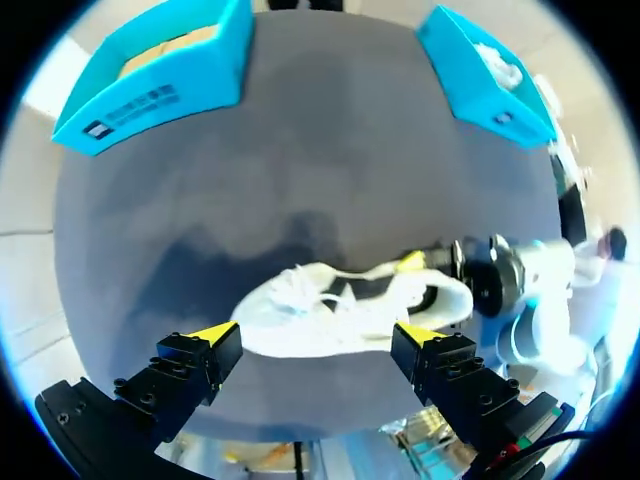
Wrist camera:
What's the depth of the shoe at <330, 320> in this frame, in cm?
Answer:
21.1 cm
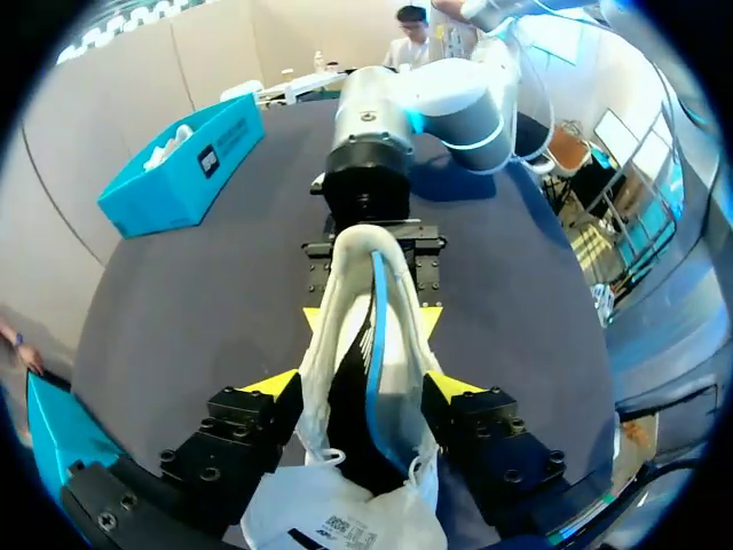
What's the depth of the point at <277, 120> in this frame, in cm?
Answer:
60.3 cm
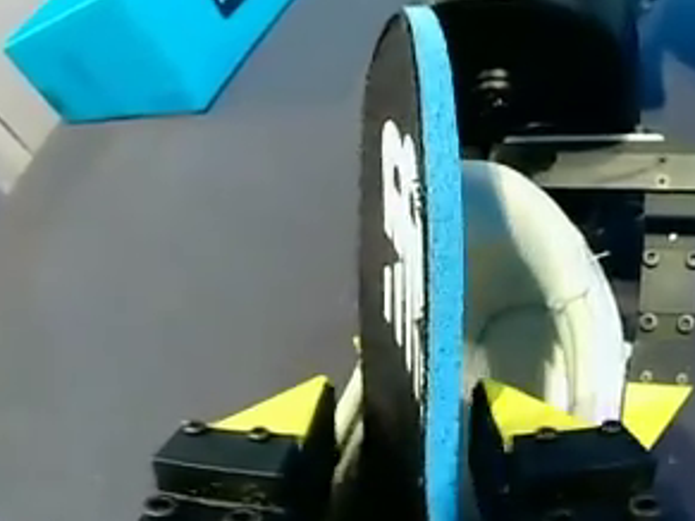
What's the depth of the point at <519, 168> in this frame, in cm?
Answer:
15.7 cm
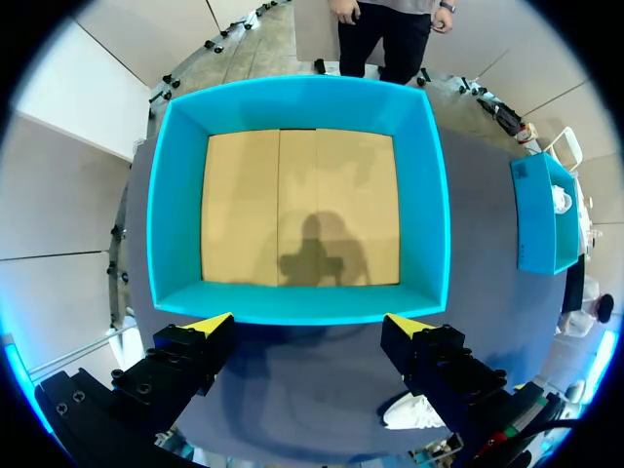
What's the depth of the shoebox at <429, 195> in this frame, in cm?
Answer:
23.7 cm
